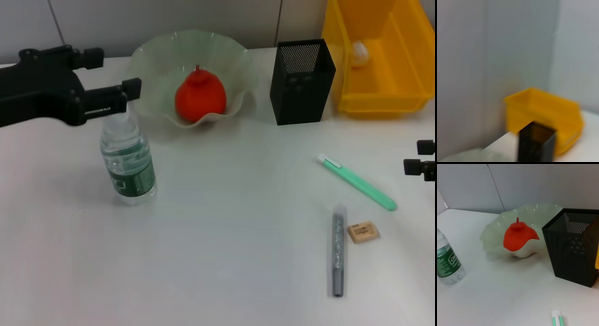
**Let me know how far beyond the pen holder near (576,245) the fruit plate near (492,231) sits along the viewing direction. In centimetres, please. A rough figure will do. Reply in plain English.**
The fruit plate near (492,231) is farther by 23cm.

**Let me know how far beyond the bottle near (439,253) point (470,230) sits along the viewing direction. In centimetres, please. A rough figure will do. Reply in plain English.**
Point (470,230) is farther by 28cm.

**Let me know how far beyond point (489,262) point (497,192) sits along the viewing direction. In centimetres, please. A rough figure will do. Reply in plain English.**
Point (497,192) is farther by 21cm.

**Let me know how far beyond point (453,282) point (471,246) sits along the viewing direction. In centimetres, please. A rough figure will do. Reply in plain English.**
Point (471,246) is farther by 13cm.

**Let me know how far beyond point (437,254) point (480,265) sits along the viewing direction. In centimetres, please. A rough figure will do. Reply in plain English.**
Point (480,265) is farther by 8cm.

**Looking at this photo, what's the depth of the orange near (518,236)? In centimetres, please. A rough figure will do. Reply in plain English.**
The camera is 46cm from the orange near (518,236).

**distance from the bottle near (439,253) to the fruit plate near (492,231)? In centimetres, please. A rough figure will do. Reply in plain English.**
The distance is about 16cm.

